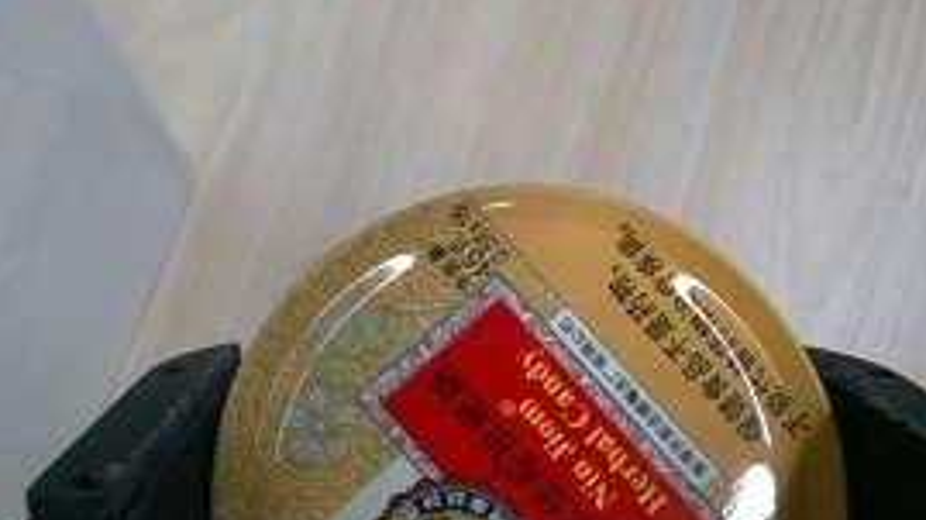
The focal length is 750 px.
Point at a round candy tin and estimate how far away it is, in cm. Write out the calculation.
Position in the image: (531, 511)
Endpoints: (218, 470), (841, 470)
Span in the image = 841 - 218 = 623 px
Real span ≈ 6.7 cm
Distance from the camera = focal length * real span / span in the image = 750 * 6.7 / 623 = 8.1 cm
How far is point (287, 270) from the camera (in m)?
0.19
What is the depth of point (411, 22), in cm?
20.9
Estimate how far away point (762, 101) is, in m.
0.20
